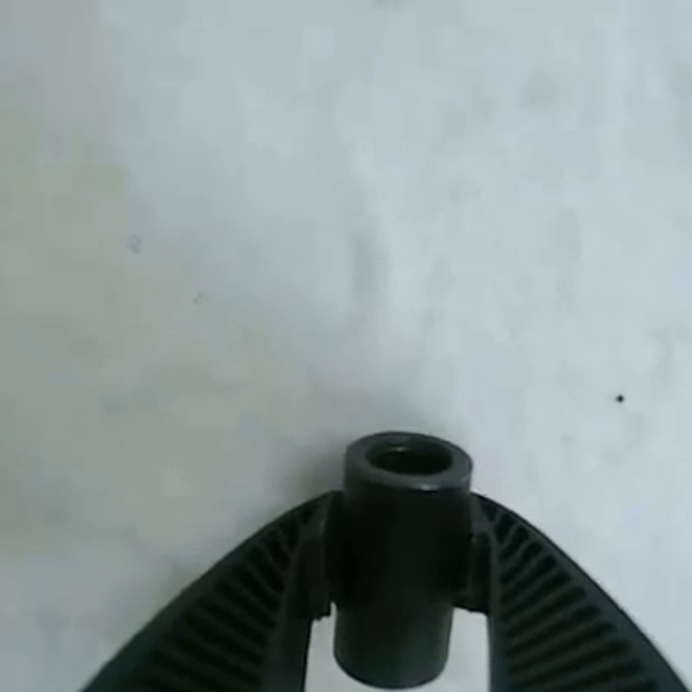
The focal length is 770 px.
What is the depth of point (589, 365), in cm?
13.6
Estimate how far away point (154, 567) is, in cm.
13.8
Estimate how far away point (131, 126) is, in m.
0.120
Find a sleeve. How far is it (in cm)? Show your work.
Location: (398, 587)
Opposite edges: (398, 690), (413, 433)
Size in pixels = √((413 − 398)² + (690 − 433)²) = 257 px
True size ≈ 4.1 cm
Distance from the camera = focal length × true size ÷ size in pixels = 770 × 4.1 ÷ 257 = 12.3 cm
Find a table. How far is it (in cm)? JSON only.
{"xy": [677, 207], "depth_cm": 13.0}
